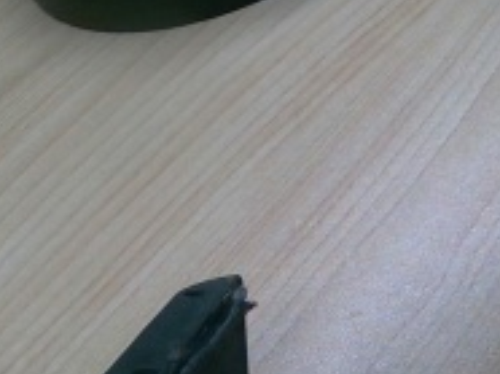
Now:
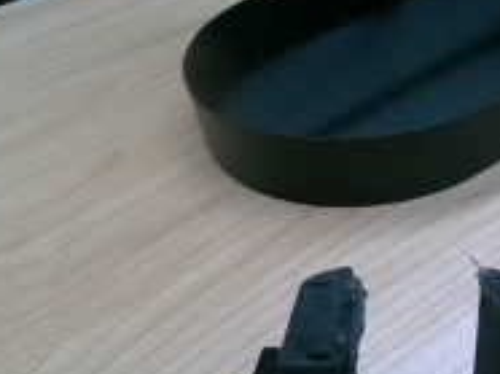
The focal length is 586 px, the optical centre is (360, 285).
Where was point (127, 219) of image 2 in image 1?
out of view
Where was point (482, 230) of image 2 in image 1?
[343, 9]
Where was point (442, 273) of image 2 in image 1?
[305, 61]
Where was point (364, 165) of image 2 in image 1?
out of view
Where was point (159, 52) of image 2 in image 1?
out of view
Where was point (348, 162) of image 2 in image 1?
out of view
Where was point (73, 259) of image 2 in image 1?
out of view
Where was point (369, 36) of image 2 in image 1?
out of view
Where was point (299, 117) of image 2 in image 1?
out of view
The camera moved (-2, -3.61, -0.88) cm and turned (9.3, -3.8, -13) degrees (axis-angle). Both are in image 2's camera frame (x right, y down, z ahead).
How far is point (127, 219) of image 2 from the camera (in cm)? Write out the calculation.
Match in image 1: out of view, so can't triangulate
Depth ≈ 23.3 cm
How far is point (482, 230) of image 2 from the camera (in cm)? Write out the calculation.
Match in image 1: (343, 9)
Lens distortion: small
With the camera's turn undone = (343, 9) rotated by (-9.3, 3.8, 13) degrees = (430, 124)
Parallax in y = 124 - 230 = -106 px
Pixels from centre = 124 - 285 = -161 px
Depth = (focal length * move down - pixels from centre * move ahead) / parallax = (586 * (-3.61) - (-161) * (-0.88)) / (-106) = (-2115.46 - 141.68) / (-106) = -2257.14 / (-106) = 21.3 cm
